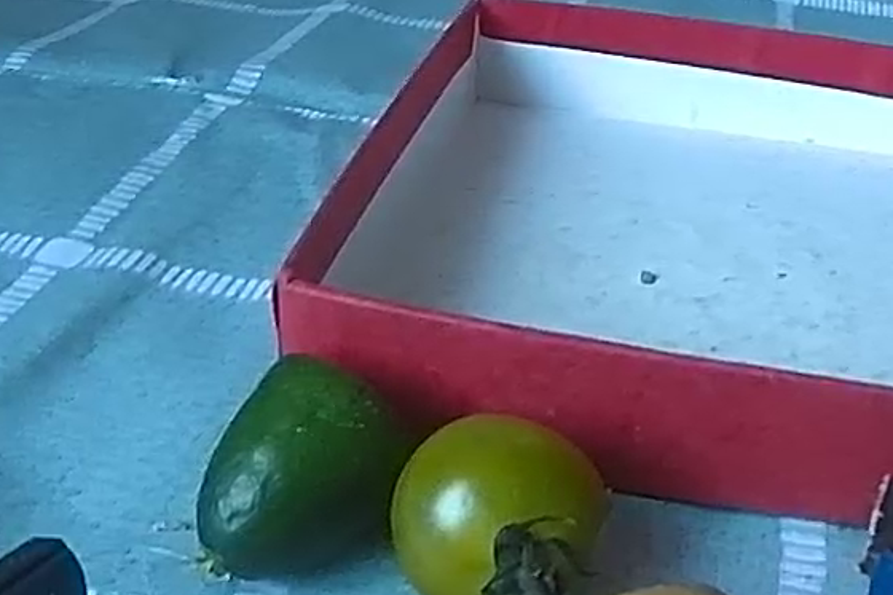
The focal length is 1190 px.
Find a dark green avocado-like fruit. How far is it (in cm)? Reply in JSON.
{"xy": [305, 463], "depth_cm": 18.5}
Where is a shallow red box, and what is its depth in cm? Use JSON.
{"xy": [774, 268], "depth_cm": 28.8}
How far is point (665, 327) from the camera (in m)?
0.26
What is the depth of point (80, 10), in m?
0.45
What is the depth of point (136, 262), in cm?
28.1
